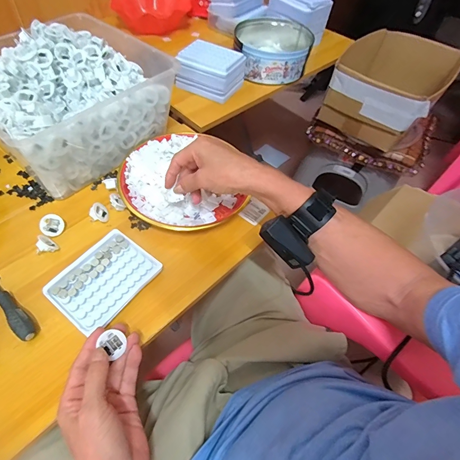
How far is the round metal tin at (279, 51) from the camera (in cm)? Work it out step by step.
Edge pixels: (233, 41), (314, 41)
Actual size ≈ 19.6 cm
Size in pixels = 314 - 233 = 81 px
Focal length ≈ 320 px
Depth = focal length · actual size / size in pixels = 320 · 19.6 / 81 = 77.4 cm
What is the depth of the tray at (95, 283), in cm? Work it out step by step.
Edge pixels: (137, 244), (65, 317)
Actual size ≈ 14.1 cm
Size in pixels = √((137 - 65)² + (317 - 244)²) = 103 px
Depth = focal length · actual size / size in pixels = 320 · 14.1 / 103 = 43.8 cm
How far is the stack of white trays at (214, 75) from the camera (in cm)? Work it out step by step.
Edge pixels: (175, 58), (243, 83)
Actual size ≈ 16.4 cm
Size in pixels = √((243 - 175)² + (83 - 58)²) = 72 px
Depth = focal length · actual size / size in pixels = 320 · 16.4 / 72 = 72.9 cm
